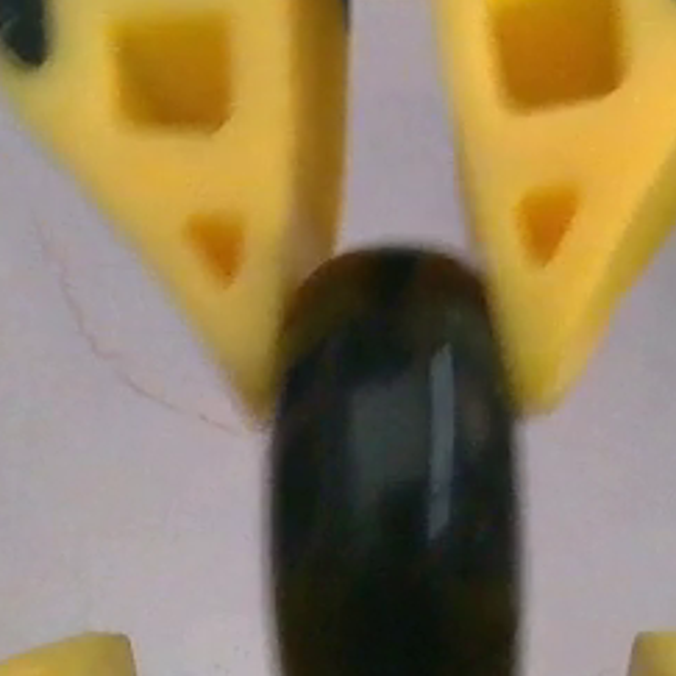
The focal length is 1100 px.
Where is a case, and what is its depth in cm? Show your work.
Location: (393, 568)
Edges: (268, 528), (518, 528)
Size in pixels = 518 − 268 = 250 px
True size ≈ 1.8 cm
Depth = focal length × true size / size in pixels = 1100 × 1.8 / 250 = 7.9 cm
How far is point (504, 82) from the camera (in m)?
0.095
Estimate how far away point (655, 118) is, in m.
0.088
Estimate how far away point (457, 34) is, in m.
0.089
